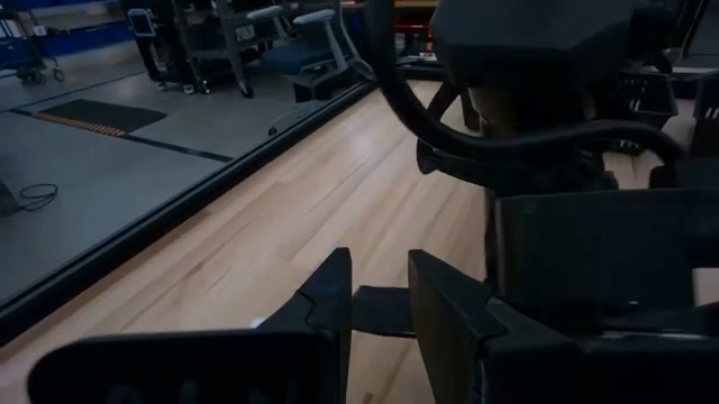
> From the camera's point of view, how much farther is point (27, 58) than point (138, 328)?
3.70 m
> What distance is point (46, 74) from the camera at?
4.14 m
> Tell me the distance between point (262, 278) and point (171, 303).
0.07 m
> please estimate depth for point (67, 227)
1.82 m
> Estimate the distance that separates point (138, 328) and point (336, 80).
2.39 m
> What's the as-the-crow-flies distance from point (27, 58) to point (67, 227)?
3.48 m
